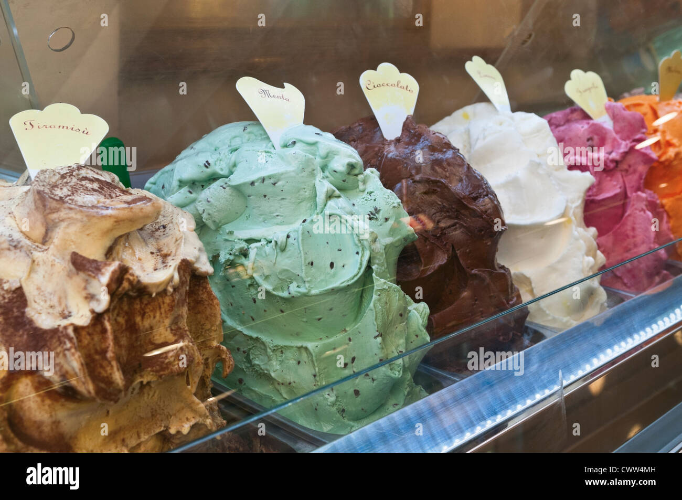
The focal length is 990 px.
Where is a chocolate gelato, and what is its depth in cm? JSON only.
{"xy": [445, 231], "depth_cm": 98.6}
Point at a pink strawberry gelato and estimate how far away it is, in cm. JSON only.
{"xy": [617, 191], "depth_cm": 124.8}
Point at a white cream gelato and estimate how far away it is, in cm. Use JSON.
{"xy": [533, 211], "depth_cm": 112.1}
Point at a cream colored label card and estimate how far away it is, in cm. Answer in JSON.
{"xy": [56, 136], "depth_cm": 83.6}
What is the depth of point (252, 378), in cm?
89.8
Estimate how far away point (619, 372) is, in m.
0.973
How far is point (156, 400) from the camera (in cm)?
75.2
